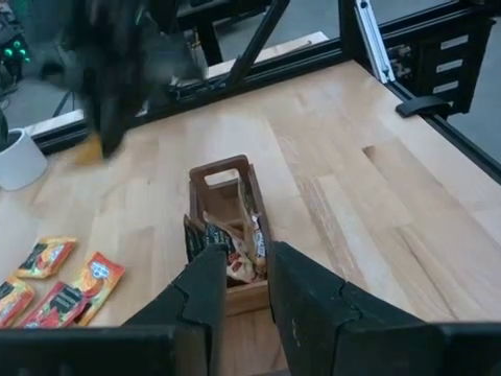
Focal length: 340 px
Query: Which way, and how far, should the hand shift sideways to be centered on the wooden tray at (214,197) (centimeters)?
Result: Left by 0.8 centimeters.
Query: what's the forward distance to the wooden tray at (214,197) from the fingertips along the gripper's axis
Report lengths in centimeters.
Result: 27.8 centimeters.
